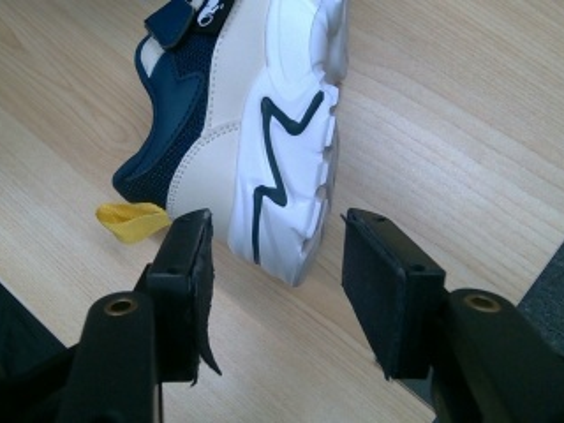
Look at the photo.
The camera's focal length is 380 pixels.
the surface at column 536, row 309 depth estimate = 83.1 cm
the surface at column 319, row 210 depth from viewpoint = 14.0 cm
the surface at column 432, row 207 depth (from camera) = 21.9 cm
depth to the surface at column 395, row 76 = 23.1 cm
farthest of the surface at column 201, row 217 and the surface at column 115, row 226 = the surface at column 115, row 226
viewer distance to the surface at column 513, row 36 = 23.3 cm
